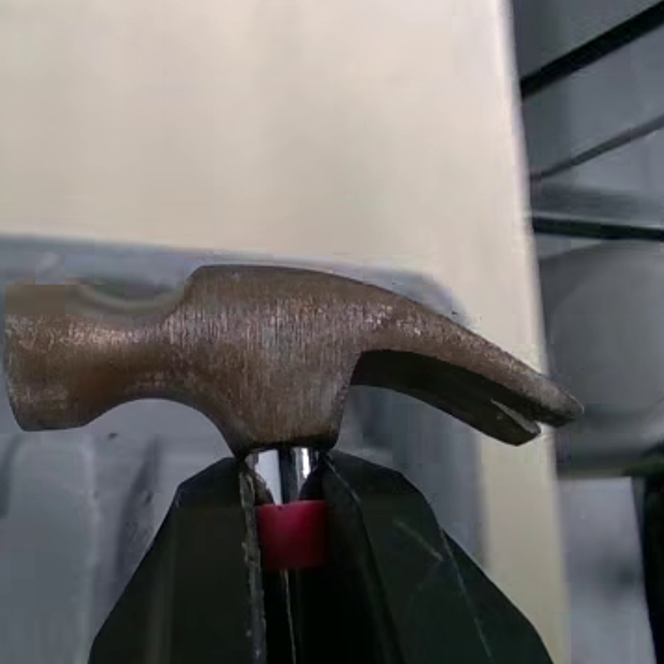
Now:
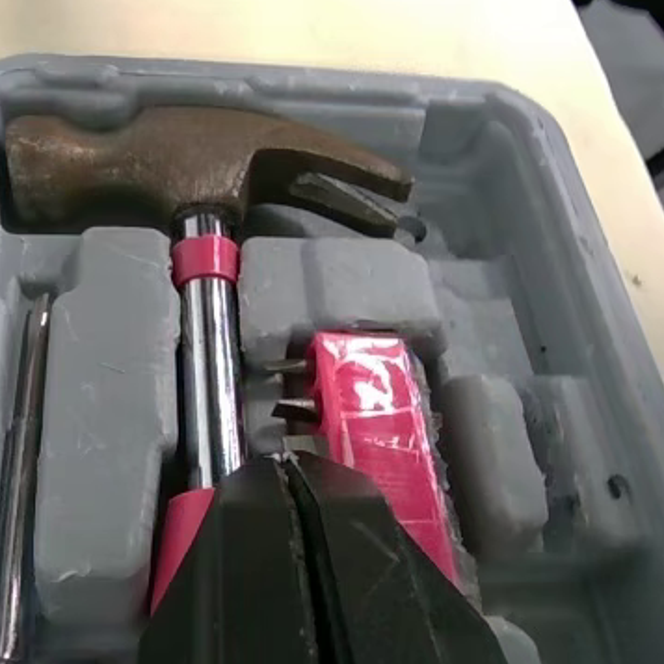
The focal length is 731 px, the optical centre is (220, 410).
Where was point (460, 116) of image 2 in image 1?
hidden
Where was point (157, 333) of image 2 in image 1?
[78, 564]
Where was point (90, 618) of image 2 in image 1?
out of view
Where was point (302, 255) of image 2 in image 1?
hidden
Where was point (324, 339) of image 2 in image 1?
hidden
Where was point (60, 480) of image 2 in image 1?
out of view
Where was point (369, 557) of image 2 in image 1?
on the gripper
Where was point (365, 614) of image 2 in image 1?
on the gripper
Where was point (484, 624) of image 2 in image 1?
on the gripper
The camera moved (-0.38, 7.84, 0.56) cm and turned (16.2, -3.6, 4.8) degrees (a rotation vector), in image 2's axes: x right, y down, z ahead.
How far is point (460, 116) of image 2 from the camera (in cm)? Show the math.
In image 1: hidden, so can't triangulate
Depth by eye ≈ 14.3 cm
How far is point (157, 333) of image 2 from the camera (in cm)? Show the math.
In image 1: (78, 564)
Lens distortion: small
Without the rotation = (78, 564) rotated by (-16.2, 3.6, -4.8) degrees = (136, 808)
Parallax in y = 808 − 333 = 475 px
Pixels from centre = 808 − 410 = 398 px
Depth = (focal length × move down − pixels from centre × move ahead) ÷ parallax = (731 × 7.84 − 398 × 0.56) ÷ 475 = (5731.04 − 222.88) ÷ 475 = 5508.16 ÷ 475 = 11.6 cm
